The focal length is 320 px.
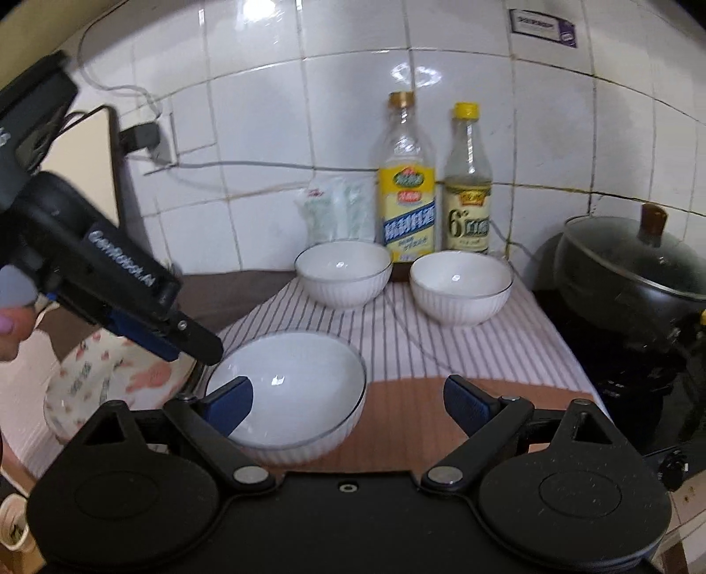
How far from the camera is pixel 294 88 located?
0.392m

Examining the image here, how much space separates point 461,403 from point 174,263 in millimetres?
595

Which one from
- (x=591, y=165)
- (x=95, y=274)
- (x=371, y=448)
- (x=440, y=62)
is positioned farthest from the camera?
(x=591, y=165)

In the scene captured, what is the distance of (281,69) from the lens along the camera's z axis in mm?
376

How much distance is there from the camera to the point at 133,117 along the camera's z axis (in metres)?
0.413

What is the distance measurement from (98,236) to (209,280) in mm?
456

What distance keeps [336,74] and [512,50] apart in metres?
0.266

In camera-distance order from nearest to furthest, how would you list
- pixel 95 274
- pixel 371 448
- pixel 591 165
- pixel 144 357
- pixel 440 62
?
pixel 95 274 < pixel 371 448 < pixel 144 357 < pixel 440 62 < pixel 591 165

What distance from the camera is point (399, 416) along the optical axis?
0.263 meters

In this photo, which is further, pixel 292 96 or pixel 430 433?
pixel 292 96

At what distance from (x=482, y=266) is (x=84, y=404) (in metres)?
0.486

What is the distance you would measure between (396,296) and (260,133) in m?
0.316

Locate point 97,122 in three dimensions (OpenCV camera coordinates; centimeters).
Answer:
(-45.2, -33.6, 39.3)

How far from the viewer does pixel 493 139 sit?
40.0 centimetres

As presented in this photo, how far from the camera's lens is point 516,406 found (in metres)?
0.084

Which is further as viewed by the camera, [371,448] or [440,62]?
[440,62]

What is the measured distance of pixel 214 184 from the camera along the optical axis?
48.1cm

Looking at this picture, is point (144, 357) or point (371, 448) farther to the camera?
point (144, 357)

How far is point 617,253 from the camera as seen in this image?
0.360 meters

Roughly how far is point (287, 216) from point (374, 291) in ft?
0.715

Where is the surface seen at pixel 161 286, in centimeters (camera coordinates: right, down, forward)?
(-8.1, -0.9, 12.7)

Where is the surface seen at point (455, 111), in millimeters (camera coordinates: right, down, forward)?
(145, -259, 361)

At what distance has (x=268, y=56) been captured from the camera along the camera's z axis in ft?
1.197
